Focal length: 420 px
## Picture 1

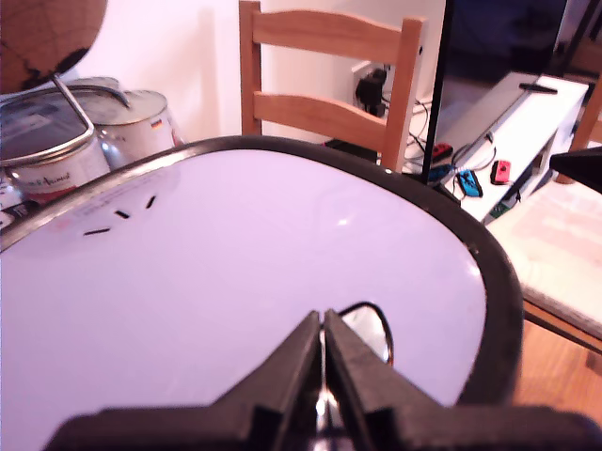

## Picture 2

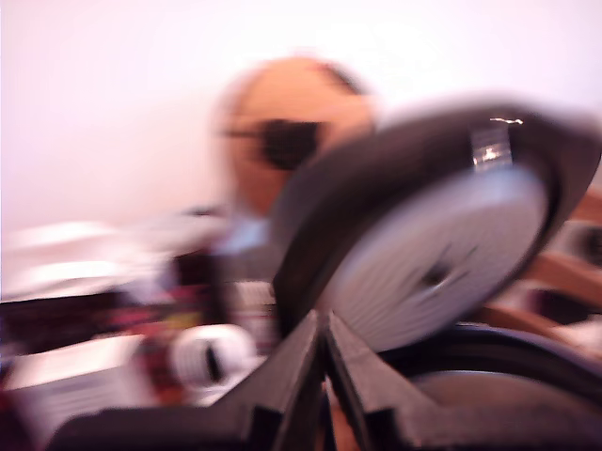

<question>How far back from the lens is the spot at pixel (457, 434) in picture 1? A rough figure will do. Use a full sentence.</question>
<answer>The distance between the camera and the spot at pixel (457, 434) in picture 1 comes out to 5 cm.</answer>
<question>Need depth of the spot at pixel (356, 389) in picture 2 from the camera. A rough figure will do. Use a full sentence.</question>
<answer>Looking through the camera, the spot at pixel (356, 389) in picture 2 is about 8 cm away.</answer>
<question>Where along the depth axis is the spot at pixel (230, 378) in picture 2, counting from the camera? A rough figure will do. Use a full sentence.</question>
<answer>Relative to the camera, the spot at pixel (230, 378) in picture 2 sits at a depth of 52 cm.</answer>
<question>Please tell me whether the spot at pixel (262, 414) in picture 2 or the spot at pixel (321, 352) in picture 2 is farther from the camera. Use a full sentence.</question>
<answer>Between the spot at pixel (321, 352) in picture 2 and the spot at pixel (262, 414) in picture 2, the one that lies farther from the camera is the spot at pixel (321, 352) in picture 2.</answer>
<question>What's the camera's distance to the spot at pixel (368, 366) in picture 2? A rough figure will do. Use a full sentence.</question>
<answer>The depth of the spot at pixel (368, 366) in picture 2 is 9 cm.</answer>
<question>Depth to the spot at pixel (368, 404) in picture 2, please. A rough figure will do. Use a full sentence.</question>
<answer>Seen from the camera, the spot at pixel (368, 404) in picture 2 lies at a depth of 8 cm.</answer>
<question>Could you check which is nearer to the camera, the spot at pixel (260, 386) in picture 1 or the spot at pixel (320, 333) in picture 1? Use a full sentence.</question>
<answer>Weighing the spot at pixel (260, 386) in picture 1 against the spot at pixel (320, 333) in picture 1 for camera distance, the nearer is the spot at pixel (260, 386) in picture 1.</answer>
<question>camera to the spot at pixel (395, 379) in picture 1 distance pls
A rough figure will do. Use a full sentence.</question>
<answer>Along the camera's viewing axis, the spot at pixel (395, 379) in picture 1 is 9 cm out.</answer>
